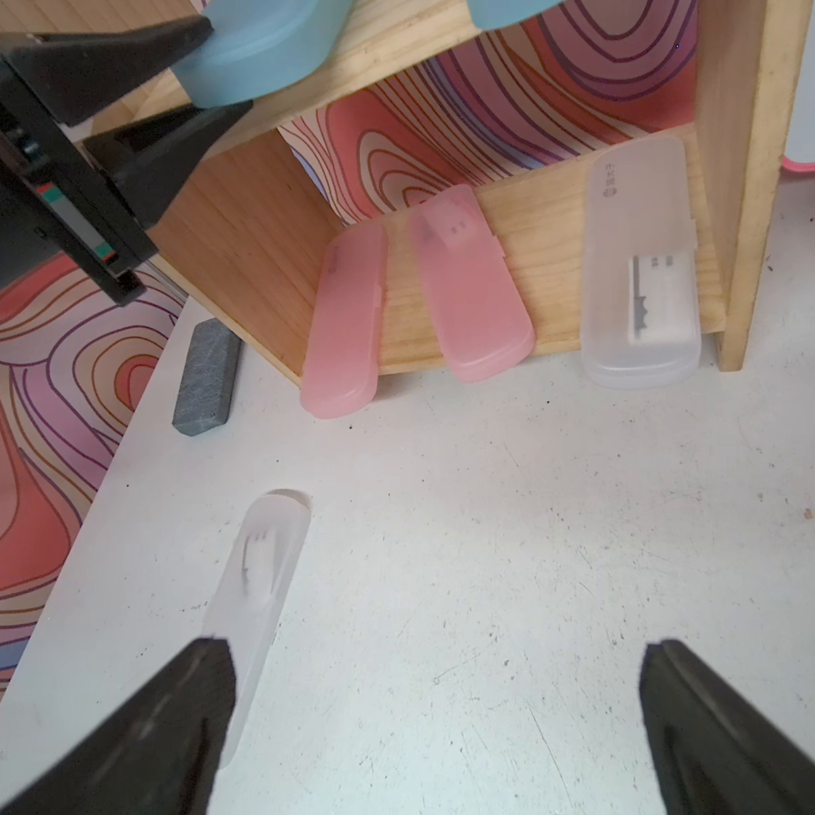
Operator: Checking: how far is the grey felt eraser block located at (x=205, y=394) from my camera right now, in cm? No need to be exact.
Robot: 59 centimetres.
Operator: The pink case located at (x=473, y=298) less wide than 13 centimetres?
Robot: yes
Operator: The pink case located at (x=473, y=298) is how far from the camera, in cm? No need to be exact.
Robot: Depth: 39 centimetres.
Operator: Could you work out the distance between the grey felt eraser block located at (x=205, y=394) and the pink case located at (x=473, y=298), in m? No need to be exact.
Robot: Approximately 0.39 metres.
